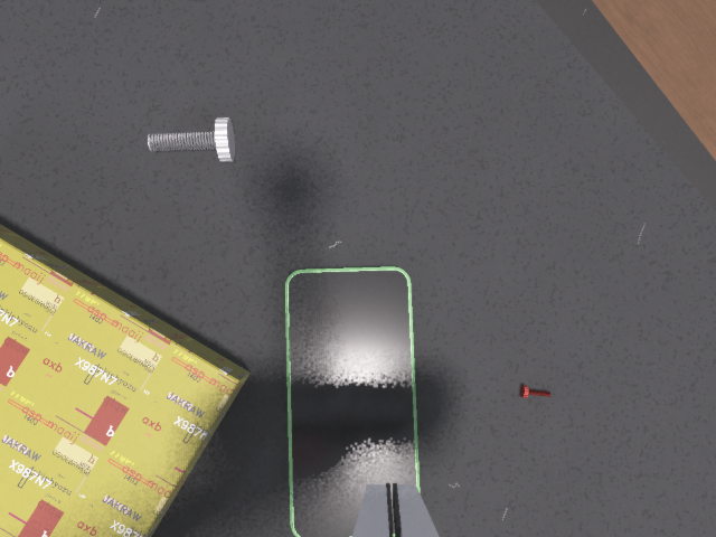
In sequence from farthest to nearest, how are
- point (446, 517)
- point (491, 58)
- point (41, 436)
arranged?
point (491, 58) → point (446, 517) → point (41, 436)

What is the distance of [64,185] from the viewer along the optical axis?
0.299 meters

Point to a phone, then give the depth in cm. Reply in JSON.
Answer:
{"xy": [348, 393], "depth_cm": 28.9}

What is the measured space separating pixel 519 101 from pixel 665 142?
0.093m

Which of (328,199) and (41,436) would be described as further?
(328,199)

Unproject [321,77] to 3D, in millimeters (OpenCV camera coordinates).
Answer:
(-22, -114, 313)

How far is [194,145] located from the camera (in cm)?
29.1

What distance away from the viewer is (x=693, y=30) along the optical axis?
1207 mm

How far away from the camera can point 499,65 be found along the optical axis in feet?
1.048

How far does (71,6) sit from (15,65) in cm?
4.8

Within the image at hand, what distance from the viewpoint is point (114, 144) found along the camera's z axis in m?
0.303

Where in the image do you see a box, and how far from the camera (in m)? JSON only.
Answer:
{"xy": [95, 403], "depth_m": 0.254}

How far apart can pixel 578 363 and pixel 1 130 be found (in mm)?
359

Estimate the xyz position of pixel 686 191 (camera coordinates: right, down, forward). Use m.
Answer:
(0.199, -0.047, 0.318)

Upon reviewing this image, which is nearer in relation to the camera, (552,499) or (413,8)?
(552,499)

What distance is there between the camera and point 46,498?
249 millimetres

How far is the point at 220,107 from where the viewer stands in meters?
0.308

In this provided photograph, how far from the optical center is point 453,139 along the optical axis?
0.314 metres

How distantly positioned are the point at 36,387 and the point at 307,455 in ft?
0.456

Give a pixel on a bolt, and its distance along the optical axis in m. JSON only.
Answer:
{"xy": [530, 392], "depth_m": 0.298}
